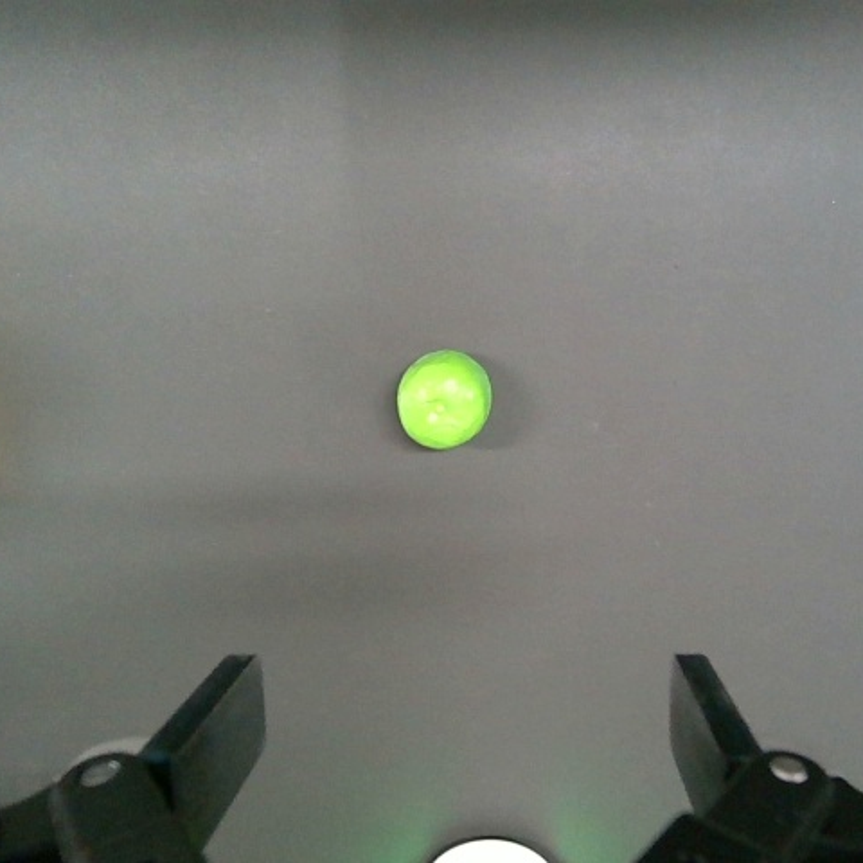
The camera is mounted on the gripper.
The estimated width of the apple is 7.4 centimetres.
